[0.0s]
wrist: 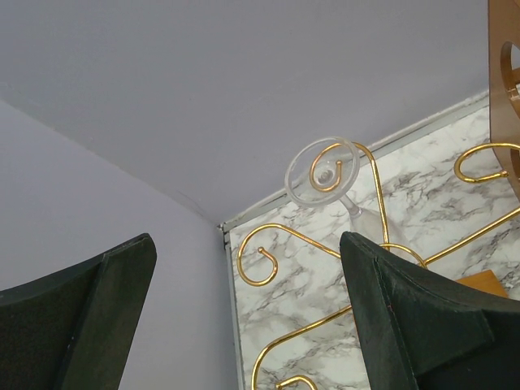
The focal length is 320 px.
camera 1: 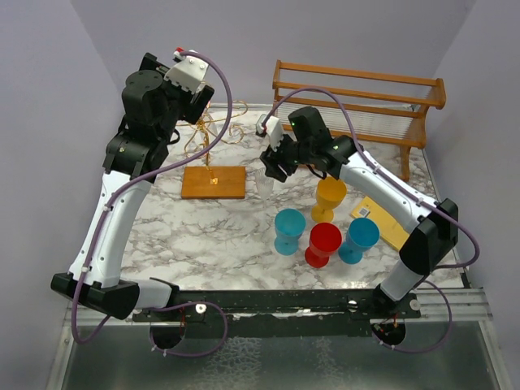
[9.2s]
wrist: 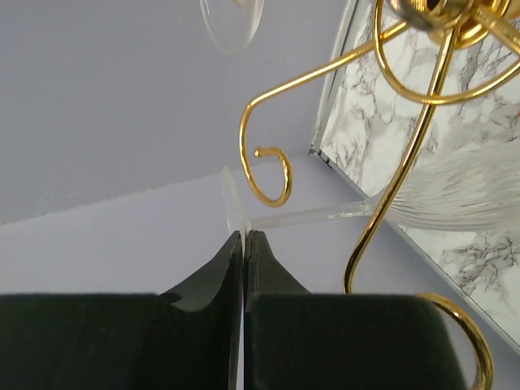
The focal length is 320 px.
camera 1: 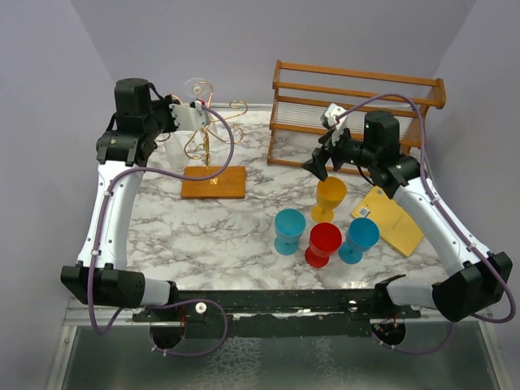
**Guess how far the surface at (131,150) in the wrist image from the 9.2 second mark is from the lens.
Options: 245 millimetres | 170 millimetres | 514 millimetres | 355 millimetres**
514 millimetres

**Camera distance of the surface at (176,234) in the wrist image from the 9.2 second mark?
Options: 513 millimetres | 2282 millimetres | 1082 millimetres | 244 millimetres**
513 millimetres

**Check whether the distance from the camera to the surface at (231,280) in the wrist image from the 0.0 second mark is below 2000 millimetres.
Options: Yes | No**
Yes

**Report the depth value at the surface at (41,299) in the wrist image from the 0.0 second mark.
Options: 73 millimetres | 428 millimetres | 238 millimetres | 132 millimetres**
73 millimetres

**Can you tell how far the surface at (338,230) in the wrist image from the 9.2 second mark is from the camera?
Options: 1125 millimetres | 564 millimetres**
564 millimetres

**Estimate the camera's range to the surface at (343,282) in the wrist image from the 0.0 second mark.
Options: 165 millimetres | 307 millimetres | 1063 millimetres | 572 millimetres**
572 millimetres

